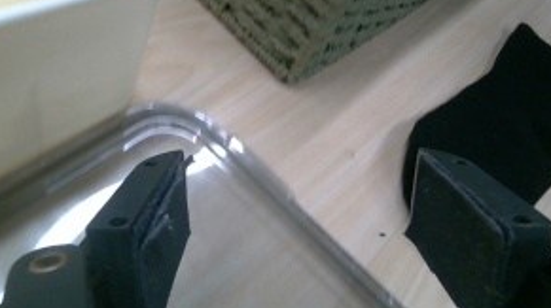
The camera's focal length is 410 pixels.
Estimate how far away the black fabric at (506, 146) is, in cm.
24.8
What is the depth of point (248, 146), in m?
0.197
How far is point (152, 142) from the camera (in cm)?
17.9
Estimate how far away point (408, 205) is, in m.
0.213
